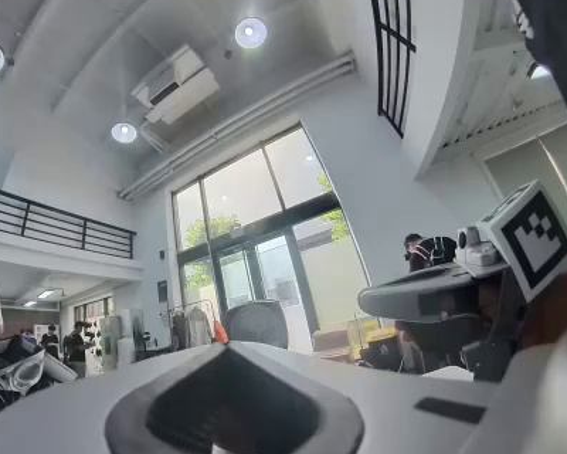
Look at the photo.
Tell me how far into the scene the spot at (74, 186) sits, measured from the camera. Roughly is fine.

Looks like 126 in.

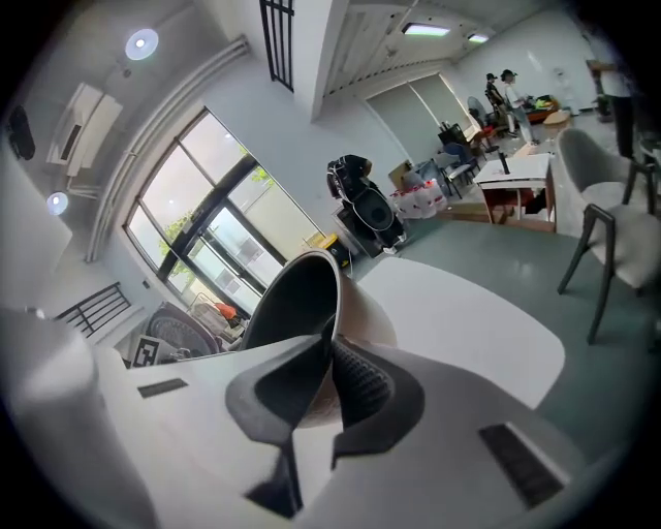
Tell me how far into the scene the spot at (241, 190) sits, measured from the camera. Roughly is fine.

Looks like 103 in.

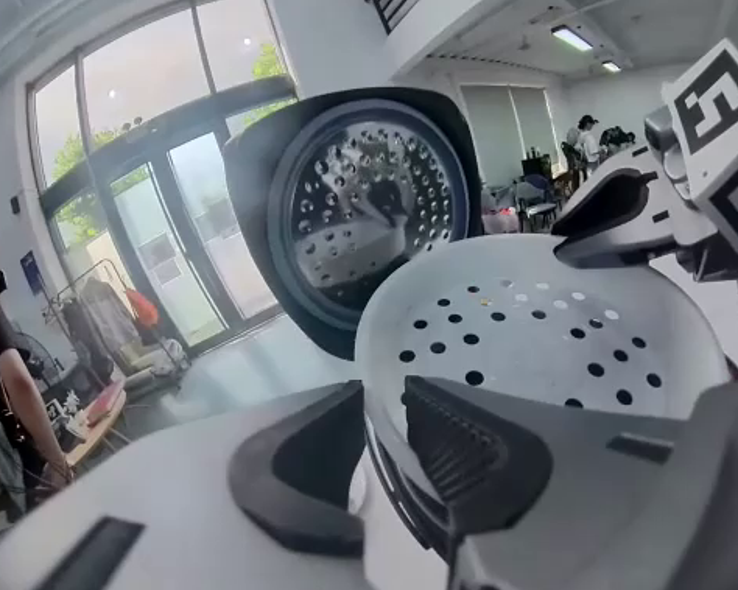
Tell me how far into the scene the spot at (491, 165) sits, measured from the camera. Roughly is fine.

Looks like 126 in.

